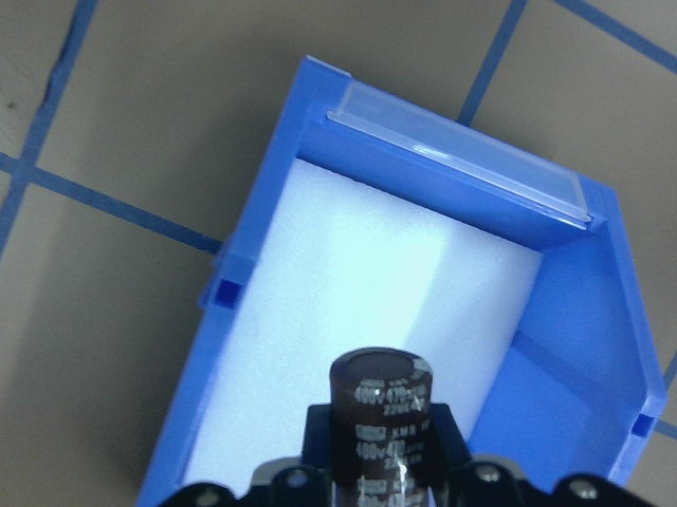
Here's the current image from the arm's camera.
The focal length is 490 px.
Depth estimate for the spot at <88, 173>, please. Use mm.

297 mm

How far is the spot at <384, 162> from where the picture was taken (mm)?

282 mm

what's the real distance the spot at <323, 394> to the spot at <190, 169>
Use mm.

172 mm

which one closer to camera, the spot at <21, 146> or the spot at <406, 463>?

The spot at <406, 463>

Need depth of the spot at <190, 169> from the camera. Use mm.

305 mm

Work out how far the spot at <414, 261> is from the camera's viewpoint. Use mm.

326 mm

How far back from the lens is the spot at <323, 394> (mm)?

332 mm

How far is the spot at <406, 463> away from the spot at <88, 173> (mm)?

261 mm

